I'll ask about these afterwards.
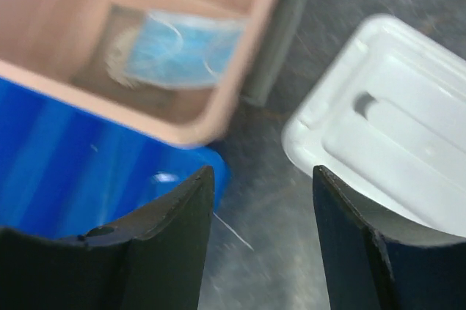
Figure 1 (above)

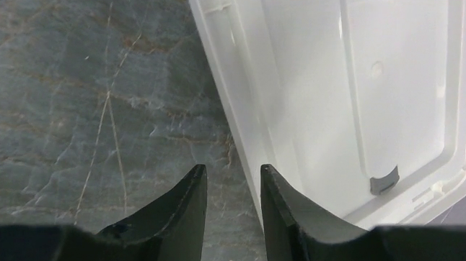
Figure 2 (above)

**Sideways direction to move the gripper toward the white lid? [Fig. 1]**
Right.

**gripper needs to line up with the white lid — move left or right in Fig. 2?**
Right.

